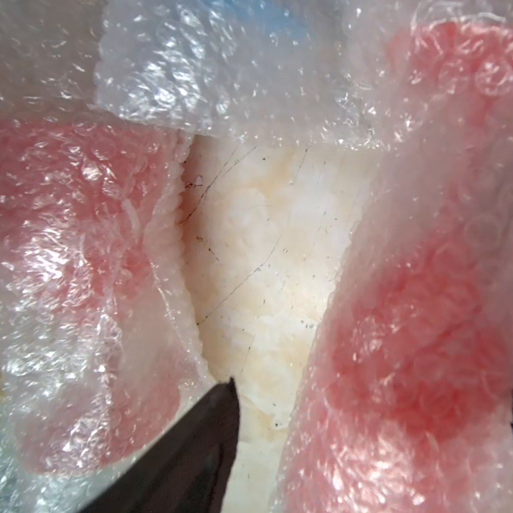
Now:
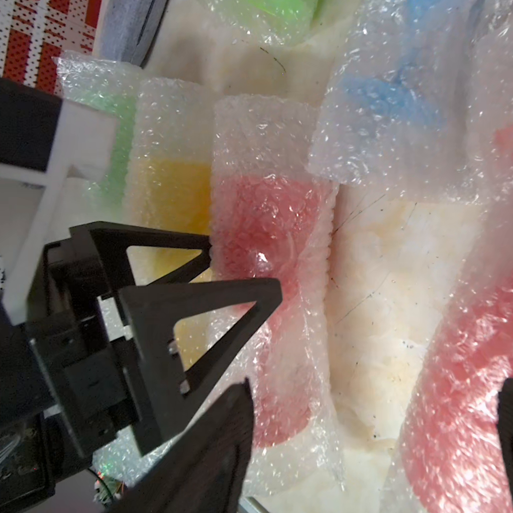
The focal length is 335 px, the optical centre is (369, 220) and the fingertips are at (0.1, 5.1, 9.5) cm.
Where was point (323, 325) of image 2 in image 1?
[190, 304]
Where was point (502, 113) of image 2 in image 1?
[386, 8]
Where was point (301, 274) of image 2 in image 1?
[152, 249]
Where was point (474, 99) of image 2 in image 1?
out of view
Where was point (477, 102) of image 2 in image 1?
out of view
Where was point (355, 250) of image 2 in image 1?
[234, 212]
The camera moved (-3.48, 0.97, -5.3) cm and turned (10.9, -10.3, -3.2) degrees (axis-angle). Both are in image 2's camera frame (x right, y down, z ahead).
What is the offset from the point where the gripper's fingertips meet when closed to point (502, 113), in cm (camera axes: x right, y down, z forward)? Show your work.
Match in image 1: (386, 8)
Lens distortion: small
Without the rotation = (386, 8) rotated by (-10.9, 10.3, 3.2) degrees = (453, 87)
Shift in x = 453 − 502 = -49 px
Pixels from centre = 453 − 369 = 84 px
Depth = (focal length × move right − pixels from centre × move ahead) / shift = (335 × (-3.48) − 84 × (-5.3)) / (-49) = (-1165.8 − (-445.2)) / (-49) = -720.6 / (-49) = 14.7 cm
Right of the camera ≈ 5.9 cm
Down from the camera ≈ -4.4 cm
Offset = (right, down, depth) − fingertips = (5.9, -4.4, 14.7) − (0.1, 5.1, 9.5) = (5.8, -9.5, 5.2) cm
Would the fingertips close on that exact spot? no
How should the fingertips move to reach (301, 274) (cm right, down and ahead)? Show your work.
Match in image 1: (152, 249)
Lens distortion: small
Without the rotation = (152, 249) rotated by (-10.9, 10.3, 3.2) degrees = (222, 299)
Shift in x = 222 − 301 = -79 px
Pixels from centre = 222 − 369 = -147 px
Depth = (focal length × move right − pixels from centre × move ahead) / shift = (335 × (-3.48) − (-147) × (-5.3)) / (-79) = (-1165.8 − 779.1) / (-79) = -1944.9 / (-79) = 24.6 cm
Right of the camera ≈ -5.0 cm
Down from the camera ≈ 3.7 cm
Offset = (right, down, depth) − fingertips = (-5.0, 3.7, 24.6) − (0.1, 5.1, 9.5) = (-5.1, -1.4, 15.1) cm
Would the fingertips close on that exact spot? no
